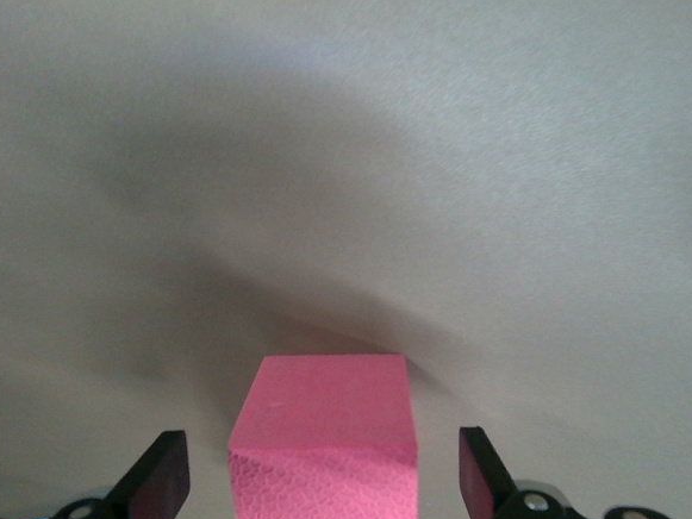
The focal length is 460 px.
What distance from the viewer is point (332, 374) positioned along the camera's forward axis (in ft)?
0.585

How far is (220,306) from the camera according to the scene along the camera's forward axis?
188mm

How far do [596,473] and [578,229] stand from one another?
0.380ft

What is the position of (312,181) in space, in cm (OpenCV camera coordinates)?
(-1.2, -2.9, 17.2)

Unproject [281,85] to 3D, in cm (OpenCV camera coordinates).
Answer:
(-2.3, -6.1, 16.3)

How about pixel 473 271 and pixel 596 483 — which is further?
pixel 596 483

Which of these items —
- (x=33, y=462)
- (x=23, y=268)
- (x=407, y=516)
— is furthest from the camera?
(x=33, y=462)

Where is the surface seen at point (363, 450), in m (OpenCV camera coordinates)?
(0.005, 0.058, 0.138)

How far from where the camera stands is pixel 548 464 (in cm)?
20.3

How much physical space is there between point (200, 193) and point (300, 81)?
5.5cm

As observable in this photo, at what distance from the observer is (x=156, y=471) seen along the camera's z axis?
0.125 meters

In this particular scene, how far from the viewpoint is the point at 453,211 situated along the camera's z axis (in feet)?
0.567

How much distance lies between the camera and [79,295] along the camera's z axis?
18.9 cm

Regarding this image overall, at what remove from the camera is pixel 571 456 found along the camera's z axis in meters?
0.201

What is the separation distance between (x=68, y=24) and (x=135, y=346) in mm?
123

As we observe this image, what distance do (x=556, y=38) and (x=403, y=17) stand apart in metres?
0.053

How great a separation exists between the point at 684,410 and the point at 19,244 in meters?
0.284

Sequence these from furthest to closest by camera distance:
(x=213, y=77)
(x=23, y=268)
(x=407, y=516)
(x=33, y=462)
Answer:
(x=33, y=462), (x=23, y=268), (x=213, y=77), (x=407, y=516)

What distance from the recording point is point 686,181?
0.544 ft

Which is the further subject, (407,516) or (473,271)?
(473,271)

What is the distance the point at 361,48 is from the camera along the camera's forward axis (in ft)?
0.520

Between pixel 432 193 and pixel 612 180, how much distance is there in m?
0.066
